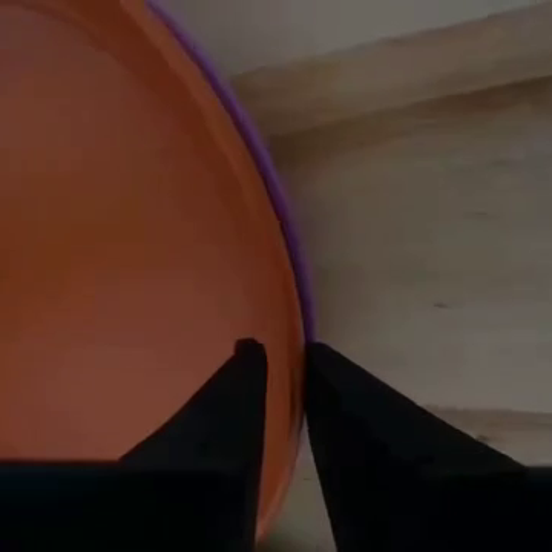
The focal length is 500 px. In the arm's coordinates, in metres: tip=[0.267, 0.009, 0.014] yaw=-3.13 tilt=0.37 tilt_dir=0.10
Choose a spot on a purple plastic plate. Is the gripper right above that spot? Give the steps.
Purple plastic plate: at (278, 200)
Spot straight below the gripper: (314, 329)
Error right in the picture ≈ -0.007 m
Error up in the picture ≈ 0.035 m
Picture right, in the arm's axes = (cos(yaw), sin(yaw)) = (cos(-3.13), sin(-3.13)) = (-1.000, -0.012)
Picture up, in the arm's axes = (-sin(yaw), cos(yaw)) = (0.012, -1.000)
Move = error right · picture right + error up · picture up = -0.007 · (-1.000, -0.012) + 0.035 · (0.012, -1.000) = (0.007, -0.035) m
New position = tip + move = (0.267, 0.009) + (0.007, -0.035) = (0.274, -0.026) m
Distance to move = √(0.007² + (-0.035)²) = 0.036 m
Lined up (within 0.02 m)? 0.036 ≥ 0.02, so no
